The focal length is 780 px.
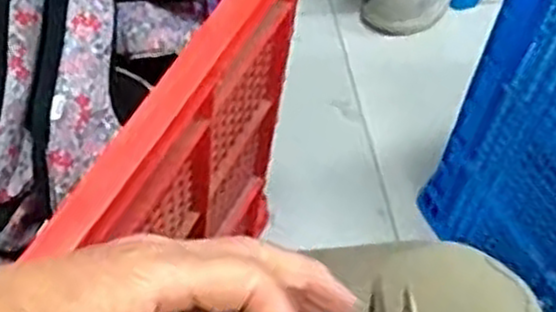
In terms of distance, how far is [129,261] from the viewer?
0.28m

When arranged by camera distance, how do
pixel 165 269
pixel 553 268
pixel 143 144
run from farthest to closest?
pixel 553 268 > pixel 143 144 > pixel 165 269

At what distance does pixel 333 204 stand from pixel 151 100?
2.492ft

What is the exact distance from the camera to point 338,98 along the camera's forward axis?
1.24 m

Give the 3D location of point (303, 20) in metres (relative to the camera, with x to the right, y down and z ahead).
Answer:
(0.043, -0.234, 1.353)

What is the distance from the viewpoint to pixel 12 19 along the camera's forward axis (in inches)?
25.28

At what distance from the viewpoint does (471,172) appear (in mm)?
998

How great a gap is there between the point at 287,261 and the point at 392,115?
3.630ft

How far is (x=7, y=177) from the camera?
654 millimetres

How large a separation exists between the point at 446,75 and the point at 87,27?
34.60 inches

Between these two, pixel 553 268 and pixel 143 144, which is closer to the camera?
pixel 143 144

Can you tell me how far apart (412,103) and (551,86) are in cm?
55.5

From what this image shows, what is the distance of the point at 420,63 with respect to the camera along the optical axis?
4.538 ft

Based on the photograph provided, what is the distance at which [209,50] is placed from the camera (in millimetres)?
542

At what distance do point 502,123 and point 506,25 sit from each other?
11.9 centimetres

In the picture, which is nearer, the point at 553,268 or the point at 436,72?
the point at 553,268

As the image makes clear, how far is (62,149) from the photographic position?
1.925ft

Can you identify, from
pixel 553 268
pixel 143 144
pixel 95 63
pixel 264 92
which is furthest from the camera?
pixel 553 268

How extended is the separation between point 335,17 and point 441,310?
1.00 metres

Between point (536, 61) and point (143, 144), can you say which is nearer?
point (143, 144)

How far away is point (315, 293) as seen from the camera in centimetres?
31.5

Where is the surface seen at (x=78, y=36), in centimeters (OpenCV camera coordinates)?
(-16.2, -9.7, 61.7)

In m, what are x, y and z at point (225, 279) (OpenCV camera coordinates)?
(-0.019, 0.044, 0.284)
